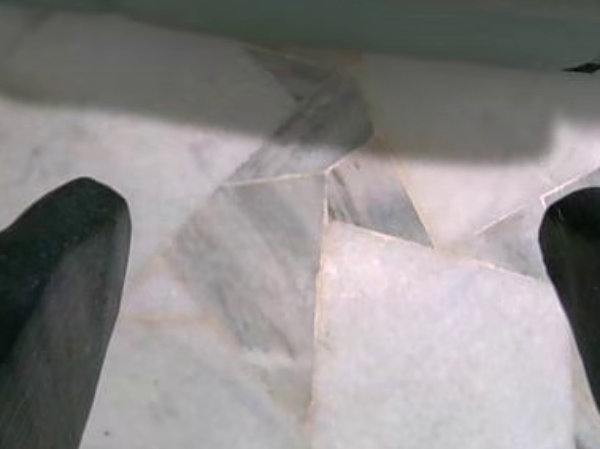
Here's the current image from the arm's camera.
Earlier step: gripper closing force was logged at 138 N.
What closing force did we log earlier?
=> 138 N
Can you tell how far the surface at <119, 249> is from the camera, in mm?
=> 99 mm
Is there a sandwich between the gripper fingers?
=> No, no sandwich there.
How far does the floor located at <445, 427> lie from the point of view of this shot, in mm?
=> 719 mm
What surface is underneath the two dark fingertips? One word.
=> Floor
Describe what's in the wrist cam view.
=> Two dark gripper fingers are over a pale stone floor of irregular white and grey pieces, with a grey-green surface along the top edge.
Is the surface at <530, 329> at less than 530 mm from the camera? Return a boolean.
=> False
